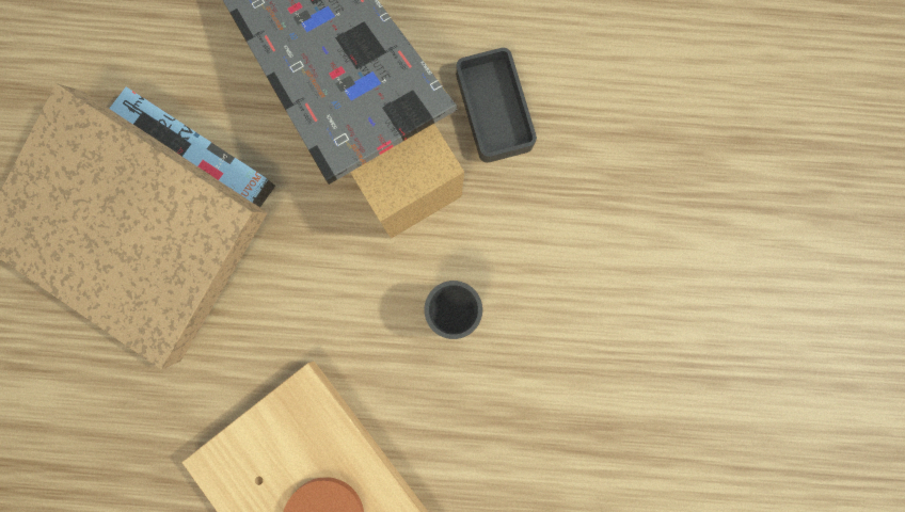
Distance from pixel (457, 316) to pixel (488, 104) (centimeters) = 13.8
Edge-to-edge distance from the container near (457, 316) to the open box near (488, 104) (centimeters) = 8.1
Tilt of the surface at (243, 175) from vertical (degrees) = 90
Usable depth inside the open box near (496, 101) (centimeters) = 1.1
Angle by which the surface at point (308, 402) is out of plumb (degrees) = 90
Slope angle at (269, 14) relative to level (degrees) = 16
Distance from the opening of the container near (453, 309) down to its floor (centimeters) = 2.9
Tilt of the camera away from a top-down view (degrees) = 7
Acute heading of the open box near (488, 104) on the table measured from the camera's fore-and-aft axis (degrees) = 20
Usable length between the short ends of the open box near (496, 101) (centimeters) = 6.2
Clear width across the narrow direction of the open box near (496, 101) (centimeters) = 3.1
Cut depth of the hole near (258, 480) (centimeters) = 0.5
